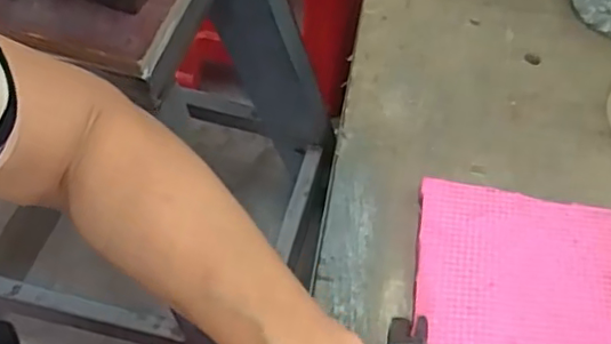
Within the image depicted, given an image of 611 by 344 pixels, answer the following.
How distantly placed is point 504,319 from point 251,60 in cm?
63.1

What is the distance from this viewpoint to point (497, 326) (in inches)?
14.18

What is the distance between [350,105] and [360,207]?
0.081 m

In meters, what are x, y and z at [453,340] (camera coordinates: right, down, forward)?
(0.083, 0.093, 0.357)

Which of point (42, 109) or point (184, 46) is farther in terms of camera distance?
point (184, 46)

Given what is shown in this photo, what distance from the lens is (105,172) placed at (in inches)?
13.06

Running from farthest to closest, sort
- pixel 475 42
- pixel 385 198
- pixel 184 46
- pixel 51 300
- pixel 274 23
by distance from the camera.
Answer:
pixel 51 300
pixel 274 23
pixel 184 46
pixel 475 42
pixel 385 198

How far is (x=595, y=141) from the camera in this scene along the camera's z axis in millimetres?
446

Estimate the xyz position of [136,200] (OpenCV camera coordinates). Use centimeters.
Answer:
(-8.2, 1.3, 32.5)

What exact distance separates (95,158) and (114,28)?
0.767 feet

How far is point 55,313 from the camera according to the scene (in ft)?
3.027

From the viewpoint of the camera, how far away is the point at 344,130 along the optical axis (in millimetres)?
439

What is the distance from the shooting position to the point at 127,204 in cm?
32.7

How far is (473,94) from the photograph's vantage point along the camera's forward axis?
460 mm

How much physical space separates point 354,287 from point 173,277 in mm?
113

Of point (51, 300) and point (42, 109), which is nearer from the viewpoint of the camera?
point (42, 109)

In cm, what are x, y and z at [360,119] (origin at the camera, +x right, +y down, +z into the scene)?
(3.9, -3.7, 44.6)

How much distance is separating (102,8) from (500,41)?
0.329 metres

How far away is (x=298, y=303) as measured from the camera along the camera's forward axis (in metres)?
0.303

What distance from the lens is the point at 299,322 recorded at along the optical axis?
0.963ft

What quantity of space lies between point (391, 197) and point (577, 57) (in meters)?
0.209

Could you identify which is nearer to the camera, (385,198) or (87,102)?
(87,102)

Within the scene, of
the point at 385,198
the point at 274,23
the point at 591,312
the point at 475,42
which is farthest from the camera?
the point at 274,23
